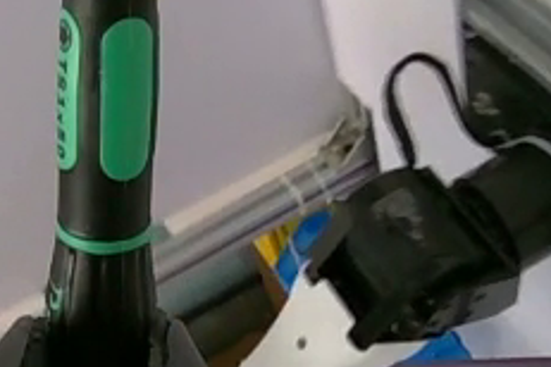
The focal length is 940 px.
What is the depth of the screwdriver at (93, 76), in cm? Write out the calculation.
Actual span: about 1.3 cm
Edge pixels: (57, 76), (155, 77)
Span in pixels = sqrt((155 - 57)^2 + (77 - 76)^2) = 98 px
Distance = focal length * actual span / span in pixels = 940 * 1.3 / 98 = 12.5 cm
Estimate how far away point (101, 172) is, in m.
0.119
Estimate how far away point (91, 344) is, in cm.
12.9
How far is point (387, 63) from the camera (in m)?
0.708
